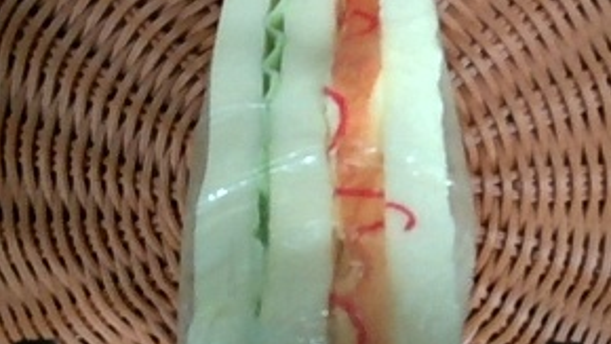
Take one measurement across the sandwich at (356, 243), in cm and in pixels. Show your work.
Actual size ≈ 5.7 cm
Opposite edges: (184, 243), (472, 243)
Size in pixels = 472 − 184 = 288 px
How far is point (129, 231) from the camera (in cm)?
23.2
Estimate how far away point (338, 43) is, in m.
0.178
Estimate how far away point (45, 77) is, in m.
0.226
